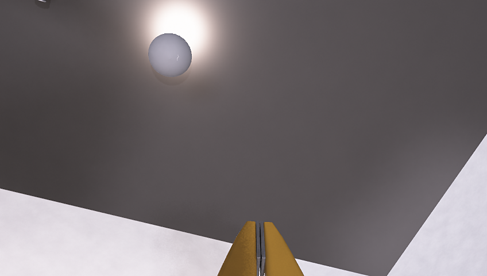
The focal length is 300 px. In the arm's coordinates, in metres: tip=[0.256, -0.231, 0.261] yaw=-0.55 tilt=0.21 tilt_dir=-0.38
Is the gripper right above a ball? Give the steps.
Ball: pixel (170, 54)
Where the gripper would land: (220, 125)
Offset right in the image ≈ -0.051 m
Offset up in the image ≈ 0.079 m
Image right, in the arm's axes = (cos(yaw), sin(yaw)) = (cos(-0.55), sin(-0.55)) = (0.853, -0.523)
Image up, in the arm's axes = (-sin(yaw), cos(yaw)) = (0.523, 0.853)
Move = offset right × image right + offset up × image up = -0.051 × (0.853, -0.523) + 0.079 × (0.523, 0.853) = (-0.002, 0.094) m
Target = tip + move = (0.256, -0.231) + (-0.002, 0.094) = (0.254, -0.137) m
Distance to move = √((-0.002)² + 0.094²) = 0.094 m
Lined up (within 0.02 m)? 0.094 ≥ 0.02, so no
